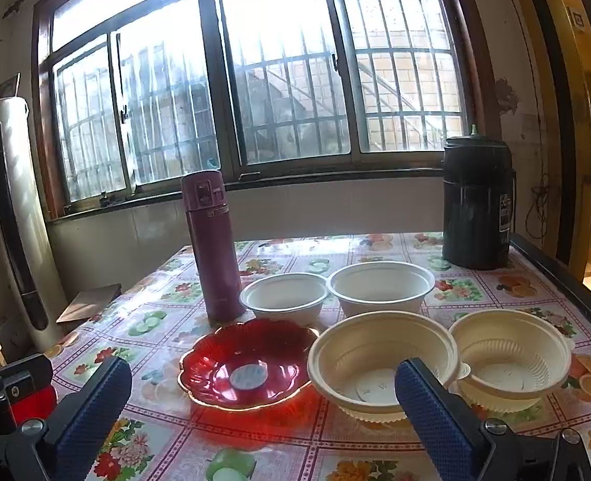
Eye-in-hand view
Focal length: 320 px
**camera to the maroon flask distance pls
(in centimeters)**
It's roughly 44 centimetres from the lens.

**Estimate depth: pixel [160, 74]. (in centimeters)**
Somewhere near 153 centimetres.

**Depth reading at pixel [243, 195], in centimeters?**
I'd say 148 centimetres.

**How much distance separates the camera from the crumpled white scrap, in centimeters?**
I can't find the crumpled white scrap in this picture.

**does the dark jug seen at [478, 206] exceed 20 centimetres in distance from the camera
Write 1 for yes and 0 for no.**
1

